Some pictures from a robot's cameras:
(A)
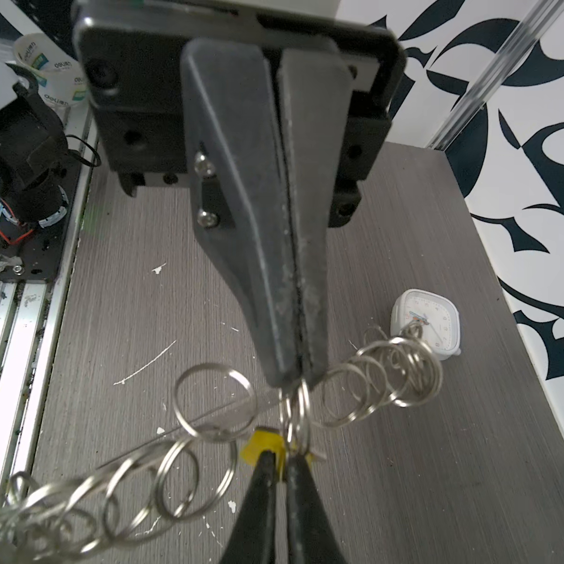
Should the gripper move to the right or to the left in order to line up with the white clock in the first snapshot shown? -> Right.
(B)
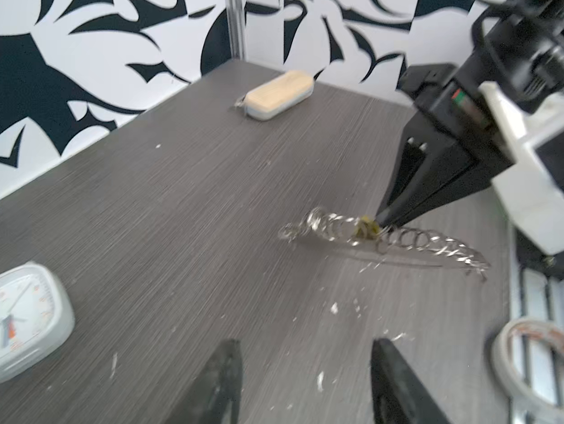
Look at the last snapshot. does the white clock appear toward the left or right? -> Left.
